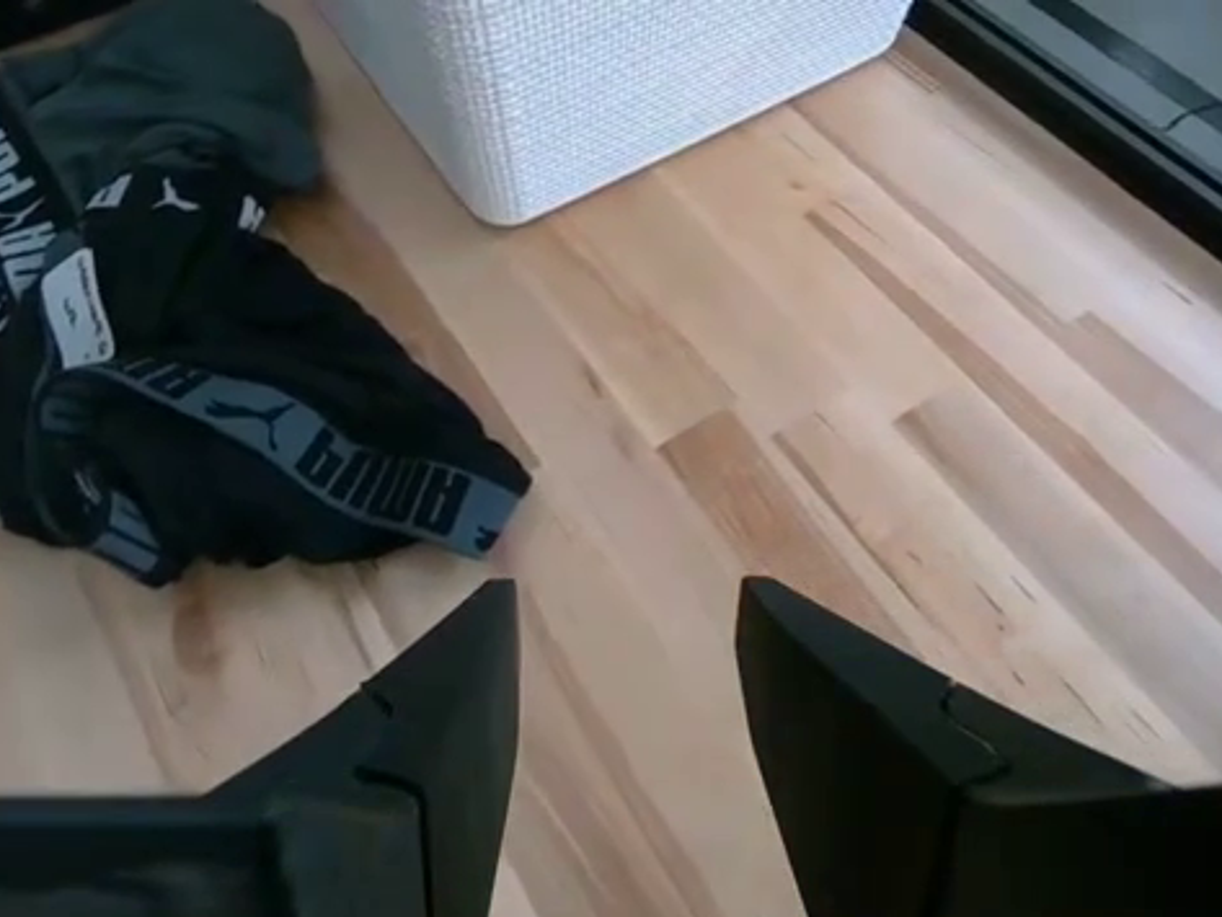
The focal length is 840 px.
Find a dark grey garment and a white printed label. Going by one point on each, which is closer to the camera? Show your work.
Dark grey garment: at (179, 91), depth ≈ 40.8 cm
White printed label: at (71, 298), depth ≈ 35.2 cm
Comparison: 35.2 < 40.8
Closer to the camera: white printed label
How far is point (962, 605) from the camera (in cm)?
32.0
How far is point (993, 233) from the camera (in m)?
0.403
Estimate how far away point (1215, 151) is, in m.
1.535
